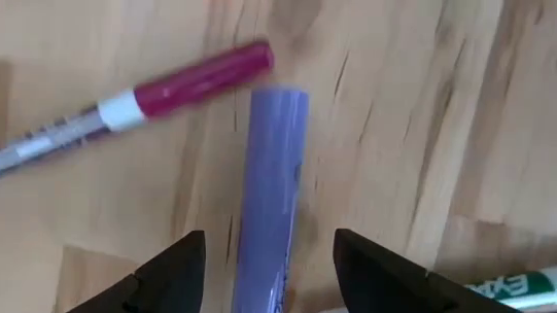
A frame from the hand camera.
Query: If I exchange the positions of the purple marker at 280,104 and the green-capped white marker at 529,289, which way does the purple marker at 280,104 travel in this photo, right or left?
[a] right
[b] left
Result: a
Query: Taking x to grow rightward, would the offset dx = x_object - x_centre for the green-capped white marker at 529,289 be positive or negative?
[a] positive
[b] negative
Result: a
